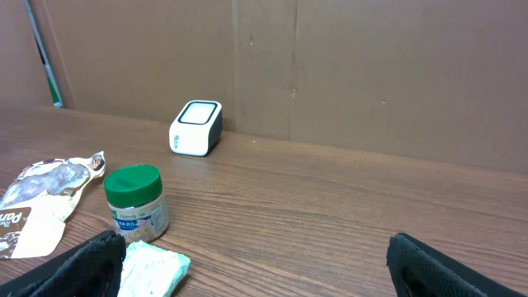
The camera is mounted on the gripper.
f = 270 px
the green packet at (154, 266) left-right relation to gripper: Left
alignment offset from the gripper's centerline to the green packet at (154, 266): Left 110 millimetres and down 153 millimetres
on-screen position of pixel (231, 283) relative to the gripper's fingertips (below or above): Below
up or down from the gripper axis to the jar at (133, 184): Down
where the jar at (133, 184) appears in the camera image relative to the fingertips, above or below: Above
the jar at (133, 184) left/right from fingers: Left 155 millimetres
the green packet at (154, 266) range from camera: 273 millimetres
